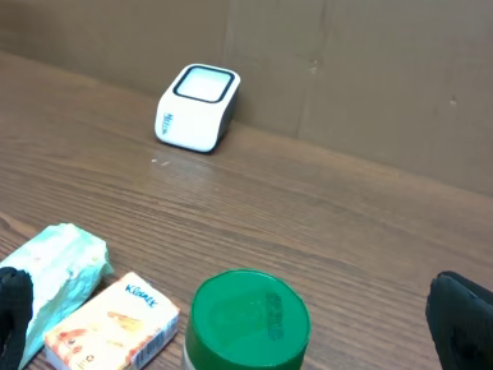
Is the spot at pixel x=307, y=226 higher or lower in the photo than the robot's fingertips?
Higher.
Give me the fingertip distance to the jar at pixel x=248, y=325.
About 135 millimetres.
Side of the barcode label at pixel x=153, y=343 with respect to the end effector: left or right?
Left.
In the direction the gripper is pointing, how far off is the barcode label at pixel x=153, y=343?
About 120 millimetres.
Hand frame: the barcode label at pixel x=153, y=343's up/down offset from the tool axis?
Down: 166 millimetres.
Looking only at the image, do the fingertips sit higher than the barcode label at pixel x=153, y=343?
Yes.
